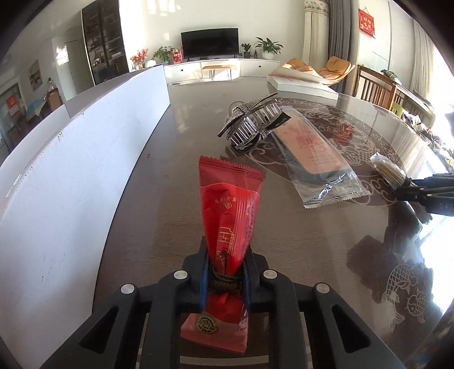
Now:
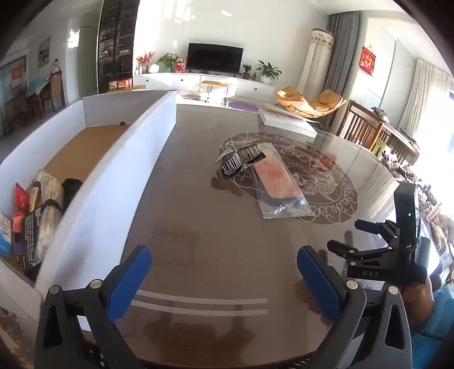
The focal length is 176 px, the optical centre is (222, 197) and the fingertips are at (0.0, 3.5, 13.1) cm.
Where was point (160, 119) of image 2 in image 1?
[143, 91]
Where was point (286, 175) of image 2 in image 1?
[321, 141]
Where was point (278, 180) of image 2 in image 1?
[313, 148]
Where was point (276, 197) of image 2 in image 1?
[317, 173]
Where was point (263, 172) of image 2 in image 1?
[290, 139]
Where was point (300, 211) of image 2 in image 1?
[352, 191]
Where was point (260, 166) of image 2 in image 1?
[284, 132]
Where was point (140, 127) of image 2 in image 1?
[111, 93]
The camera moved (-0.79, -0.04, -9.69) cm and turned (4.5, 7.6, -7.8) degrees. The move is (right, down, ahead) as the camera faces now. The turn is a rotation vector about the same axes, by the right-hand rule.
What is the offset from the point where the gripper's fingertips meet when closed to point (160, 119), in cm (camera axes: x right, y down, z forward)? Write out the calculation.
Match in image 1: (143, 91)
Lens distortion: too large to triangulate
Estimated depth ≈ 28.5 cm
Right of the camera ≈ -11.4 cm
Down from the camera ≈ -14.2 cm
From the fingertips = (right, down, depth) - fingertips = (-11.4, -14.2, 28.5) - (0.0, 3.5, 13.1) = (-11.4, -17.7, 15.4) cm
Is that point where the fingertips would close? no
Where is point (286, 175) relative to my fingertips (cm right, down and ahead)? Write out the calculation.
Match in image 1: (321, 141)
Lens distortion: too large to triangulate
Estimated depth ≈ 32.6 cm
Right of the camera ≈ 12.6 cm
Down from the camera ≈ -4.2 cm
From the fingertips = (right, down, depth) - fingertips = (12.6, -4.2, 32.6) - (0.0, 3.5, 13.1) = (12.6, -7.7, 19.5) cm
Is that point where the fingertips would close? no
